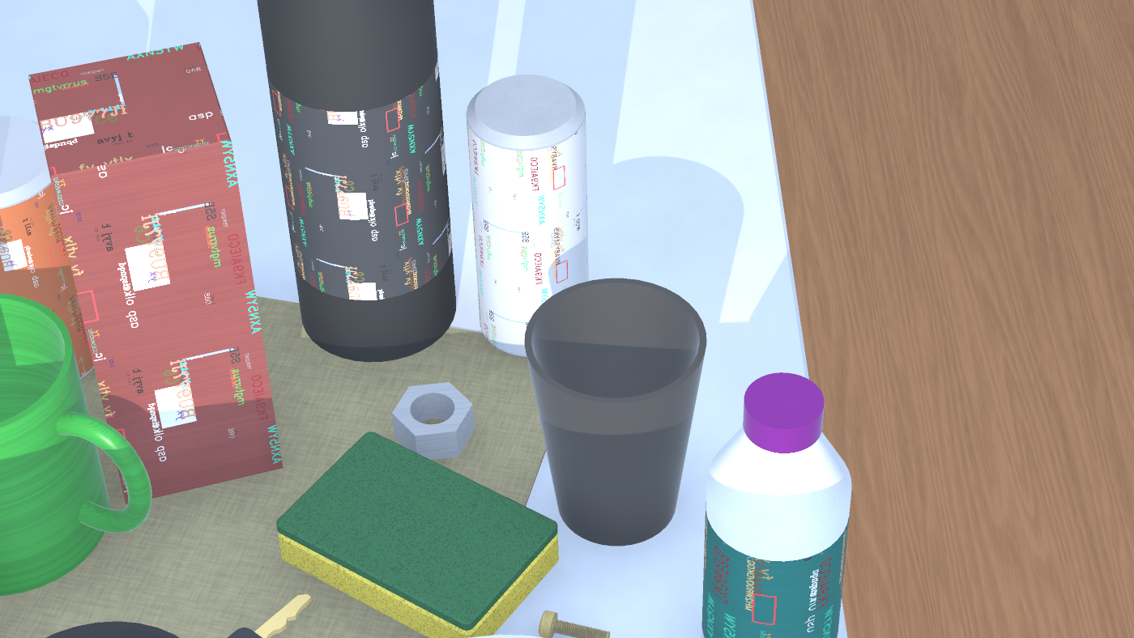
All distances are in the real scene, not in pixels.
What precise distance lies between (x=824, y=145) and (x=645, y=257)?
1374mm

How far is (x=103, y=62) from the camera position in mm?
921

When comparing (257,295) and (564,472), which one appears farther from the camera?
(257,295)

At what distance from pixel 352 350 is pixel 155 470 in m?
0.119

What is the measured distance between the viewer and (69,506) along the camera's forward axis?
94.8cm

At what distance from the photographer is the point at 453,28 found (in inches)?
49.66

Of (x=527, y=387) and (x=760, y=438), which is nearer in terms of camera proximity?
(x=760, y=438)

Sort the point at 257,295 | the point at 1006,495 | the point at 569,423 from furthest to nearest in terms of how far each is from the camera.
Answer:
the point at 1006,495 > the point at 257,295 > the point at 569,423

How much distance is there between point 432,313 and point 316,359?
60 millimetres

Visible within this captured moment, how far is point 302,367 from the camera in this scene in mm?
1059

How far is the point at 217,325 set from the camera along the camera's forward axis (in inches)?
37.10

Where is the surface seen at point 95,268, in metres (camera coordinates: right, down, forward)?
(-0.191, -0.021, 0.903)

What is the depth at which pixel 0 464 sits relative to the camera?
908mm

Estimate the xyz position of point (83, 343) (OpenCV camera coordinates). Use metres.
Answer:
(-0.226, 0.012, 1.042)

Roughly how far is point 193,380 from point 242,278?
58 millimetres

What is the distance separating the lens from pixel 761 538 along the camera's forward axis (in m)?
0.844

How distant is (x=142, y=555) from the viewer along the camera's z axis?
974mm
